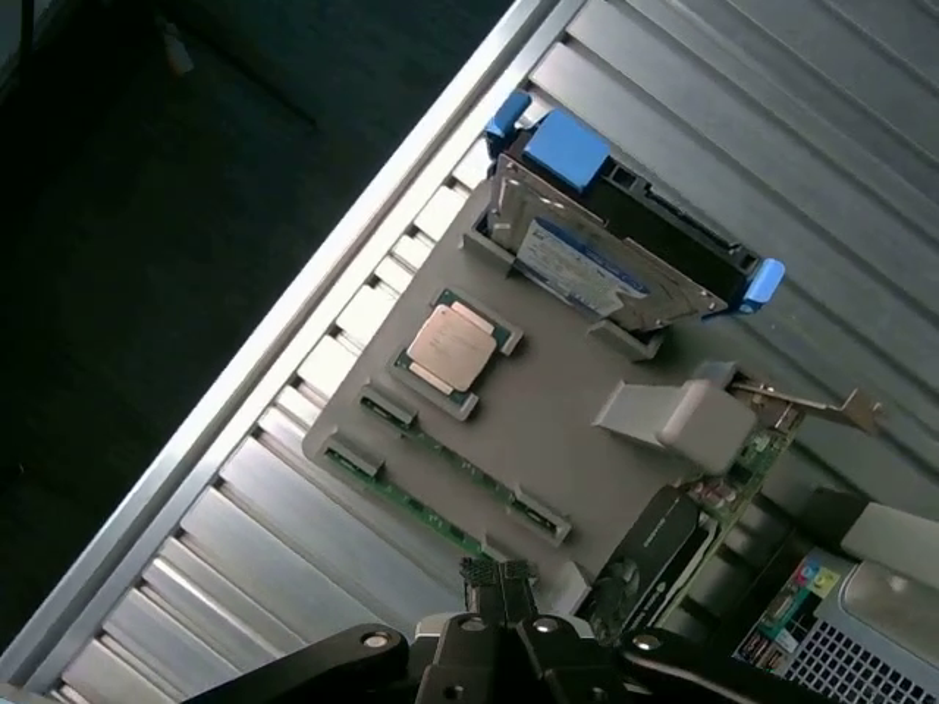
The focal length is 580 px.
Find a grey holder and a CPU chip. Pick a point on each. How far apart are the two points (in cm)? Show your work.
Grey holder: pixel (558, 442), depth ≈ 35.4 cm
CPU chip: pixel (452, 348), depth ≈ 34.2 cm
Difference in the image plane ≈ 8.6 cm
Depth difference = 35.4 − 34.2 = 1.2 cm
Straight-line distance = √(difference in the image plane² + depth difference²) = √(8.6² + 1.2²) = 8.7 cm
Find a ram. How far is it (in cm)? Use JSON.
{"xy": [421, 508], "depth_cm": 34.0}
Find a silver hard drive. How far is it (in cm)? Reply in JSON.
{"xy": [587, 264], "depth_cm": 25.9}
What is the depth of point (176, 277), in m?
1.226
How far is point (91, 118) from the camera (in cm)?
125.1
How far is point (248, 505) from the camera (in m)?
0.360
